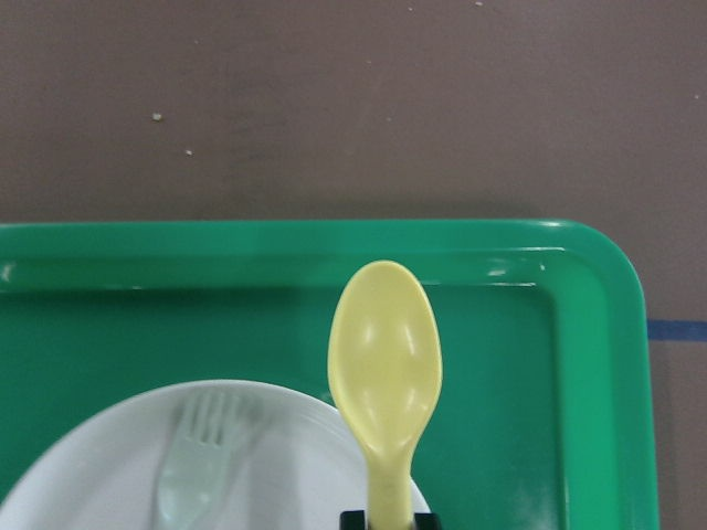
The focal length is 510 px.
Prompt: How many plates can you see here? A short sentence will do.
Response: There is one plate in view.

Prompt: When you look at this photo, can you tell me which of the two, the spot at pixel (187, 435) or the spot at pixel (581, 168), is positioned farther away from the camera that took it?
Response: The spot at pixel (581, 168)

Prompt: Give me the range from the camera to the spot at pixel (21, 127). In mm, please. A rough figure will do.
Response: About 240 millimeters

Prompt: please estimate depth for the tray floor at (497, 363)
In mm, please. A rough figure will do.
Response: About 237 millimeters

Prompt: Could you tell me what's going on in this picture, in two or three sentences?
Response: A yellow spoon is held by a gripper above a green tray, with its bowl pointing away from the gripper. A white plate with a pale fork on it sits in the tray, and the tray rests on a brownish surface with a few small specks and a strip of blue.

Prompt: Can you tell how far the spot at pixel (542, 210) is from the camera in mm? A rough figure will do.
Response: About 250 millimeters

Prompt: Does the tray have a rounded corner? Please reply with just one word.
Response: Yes

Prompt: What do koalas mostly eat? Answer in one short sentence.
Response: Koalas mostly eat eucalyptus leaves.

